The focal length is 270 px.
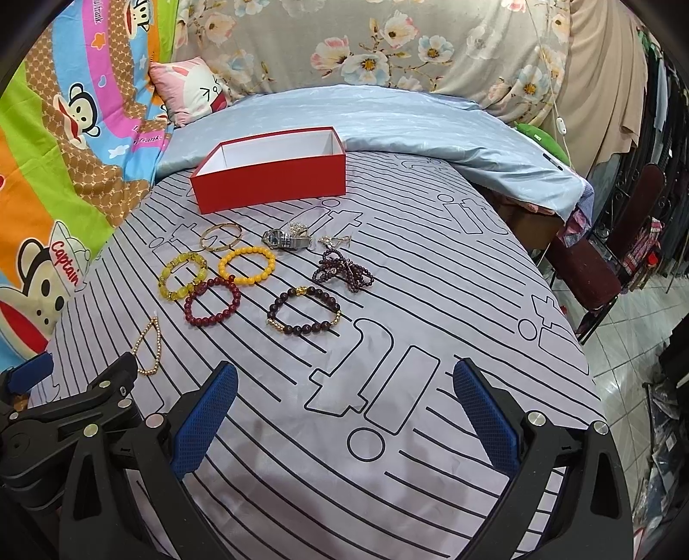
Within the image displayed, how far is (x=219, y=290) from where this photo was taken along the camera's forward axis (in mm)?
257

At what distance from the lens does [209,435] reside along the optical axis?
7.8 cm

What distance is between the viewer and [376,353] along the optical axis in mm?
211

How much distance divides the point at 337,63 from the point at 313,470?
1.37 meters

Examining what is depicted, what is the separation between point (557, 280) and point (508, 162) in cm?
113.4

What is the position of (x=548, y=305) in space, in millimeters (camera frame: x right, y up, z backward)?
(228, -17, -237)

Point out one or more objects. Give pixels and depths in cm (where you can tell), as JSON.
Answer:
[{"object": "pink pillow", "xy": [194, 91], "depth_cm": 71.8}, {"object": "dark brown bracelet", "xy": [304, 315]}, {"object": "dark red chair", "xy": [603, 267]}, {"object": "box", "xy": [271, 170], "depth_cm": 32.6}, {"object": "light blue quilt", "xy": [388, 125], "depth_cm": 58.6}]

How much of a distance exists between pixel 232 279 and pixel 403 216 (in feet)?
0.74

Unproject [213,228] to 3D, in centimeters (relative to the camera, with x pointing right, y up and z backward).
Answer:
(-18.2, 8.4, -32.9)

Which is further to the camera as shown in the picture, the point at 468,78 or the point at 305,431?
the point at 468,78

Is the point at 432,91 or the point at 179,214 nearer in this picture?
the point at 179,214

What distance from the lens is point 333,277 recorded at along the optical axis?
26.9 centimetres

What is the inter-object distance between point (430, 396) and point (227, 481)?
0.16 m

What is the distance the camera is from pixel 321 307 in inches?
9.59

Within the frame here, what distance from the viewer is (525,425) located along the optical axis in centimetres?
6.2

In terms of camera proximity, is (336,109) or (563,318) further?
(336,109)

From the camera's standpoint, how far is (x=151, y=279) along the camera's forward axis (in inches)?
10.56

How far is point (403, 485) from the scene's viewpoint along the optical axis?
0.14 m
